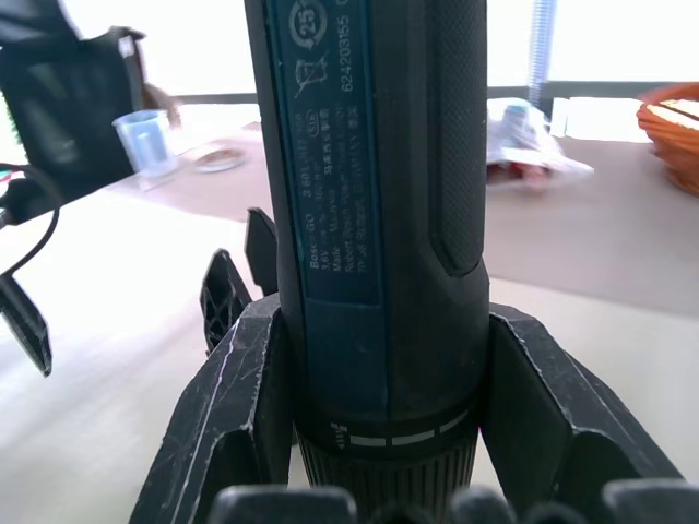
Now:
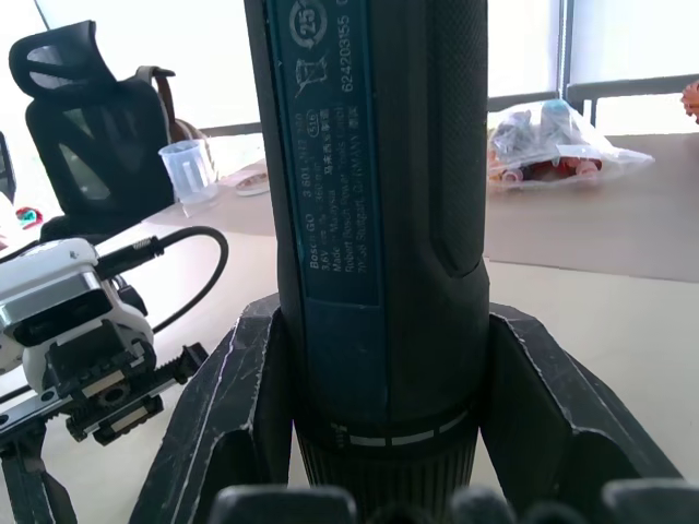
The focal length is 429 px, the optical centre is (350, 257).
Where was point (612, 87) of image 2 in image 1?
[583, 88]
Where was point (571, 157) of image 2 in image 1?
[518, 162]
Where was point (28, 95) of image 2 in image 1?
out of view
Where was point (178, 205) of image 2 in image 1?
[135, 178]
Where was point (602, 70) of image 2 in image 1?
[575, 69]
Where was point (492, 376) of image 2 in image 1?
on the gripper
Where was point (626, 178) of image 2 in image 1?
[572, 185]
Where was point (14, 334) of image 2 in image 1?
out of view
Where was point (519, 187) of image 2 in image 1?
hidden
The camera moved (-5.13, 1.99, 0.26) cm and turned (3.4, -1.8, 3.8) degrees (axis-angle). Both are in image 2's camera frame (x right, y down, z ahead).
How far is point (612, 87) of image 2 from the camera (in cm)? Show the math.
Match in image 1: (583, 88)
Lens distortion: small
Corrected for the turn = (583, 88) rotated by (-3.4, 1.8, -3.8) degrees = (584, 99)
Shift in x = 584 - 612 = -28 px
Pixels from centre = 584 - 350 = 234 px
Depth = (focal length × move right - pixels from centre × move ahead) / shift = (429 × (-5.13) - 234 × 0.26) / (-28) = (-2200.77 - 60.84) / (-28) = -2261.61 / (-28) = 80.8 cm
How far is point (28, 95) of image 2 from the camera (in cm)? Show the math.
Match in image 1: out of view, so can't triangulate
Depth by eye ≈ 112.0 cm
